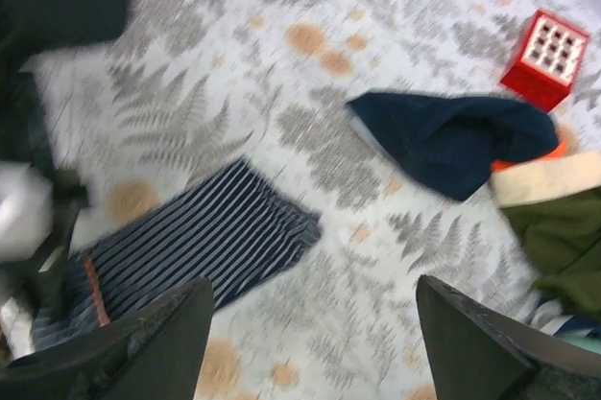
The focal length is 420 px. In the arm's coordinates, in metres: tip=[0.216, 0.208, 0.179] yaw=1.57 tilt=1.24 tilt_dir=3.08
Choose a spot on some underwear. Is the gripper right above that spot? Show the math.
Underwear: at (193, 241)
Where the gripper would land: (277, 342)
Offset right in the picture ≈ -0.069 m
Offset up in the picture ≈ 0.077 m
Picture right, in the arm's axes = (cos(yaw), sin(yaw)) = (cos(1.57), sin(1.57)) = (0.001, 1.000)
Picture up, in the arm's axes = (-sin(yaw), cos(yaw)) = (-1.000, 0.001)
Move = offset right × picture right + offset up × picture up = -0.069 × (0.001, 1.000) + 0.077 × (-1.000, 0.001) = (-0.077, -0.069) m
New position = tip + move = (0.216, 0.208) + (-0.077, -0.069) = (0.139, 0.139) m
Length of the move = √((-0.077)² + (-0.069)²) = 0.103 m
Lined up (within 0.02 m)? 0.103 ≥ 0.02, so no
